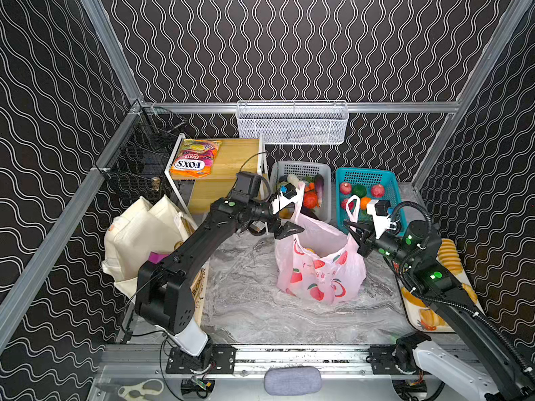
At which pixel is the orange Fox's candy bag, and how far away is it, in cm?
(194, 157), 79.5 cm
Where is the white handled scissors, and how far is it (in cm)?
(138, 390), 70.5 cm
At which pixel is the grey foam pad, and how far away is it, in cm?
(289, 380), 70.2 cm
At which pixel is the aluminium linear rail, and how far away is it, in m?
(252, 361), 0.770 m
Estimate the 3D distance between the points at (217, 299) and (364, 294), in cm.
51.5
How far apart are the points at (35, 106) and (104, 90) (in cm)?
26.9
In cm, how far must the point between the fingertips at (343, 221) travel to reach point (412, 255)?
20.0
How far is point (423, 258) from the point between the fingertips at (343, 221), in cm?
21.9
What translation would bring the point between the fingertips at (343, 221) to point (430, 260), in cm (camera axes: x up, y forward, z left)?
-8.0, -13.6, -16.1
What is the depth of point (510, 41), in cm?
75.4
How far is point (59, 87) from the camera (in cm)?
60.6
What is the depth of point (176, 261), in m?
0.47
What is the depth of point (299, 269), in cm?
78.4
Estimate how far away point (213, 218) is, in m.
0.57
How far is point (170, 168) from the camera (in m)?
0.78
